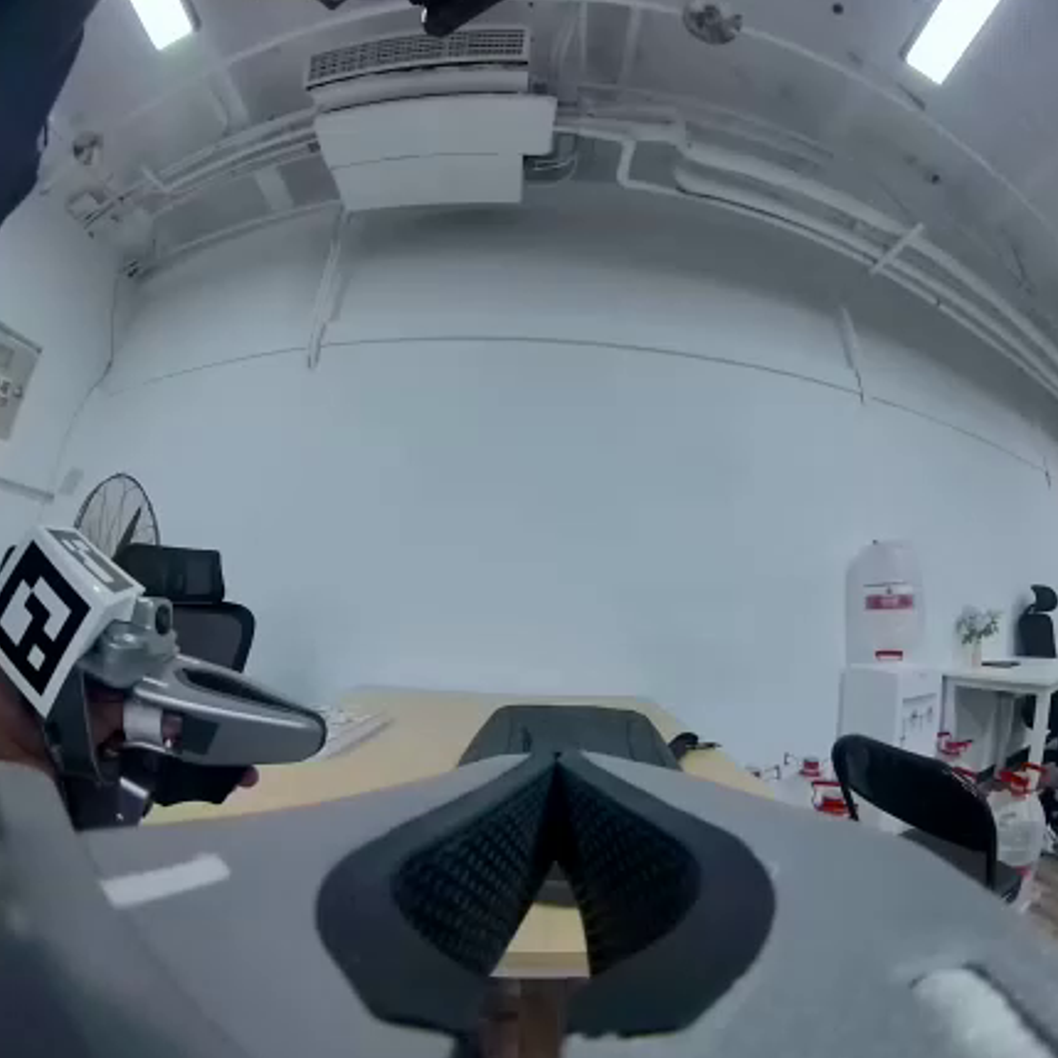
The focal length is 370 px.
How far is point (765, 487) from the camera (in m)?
1.278
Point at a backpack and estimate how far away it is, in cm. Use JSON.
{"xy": [556, 738], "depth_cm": 61.4}
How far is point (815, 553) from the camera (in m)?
1.272
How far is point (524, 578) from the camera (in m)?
1.201
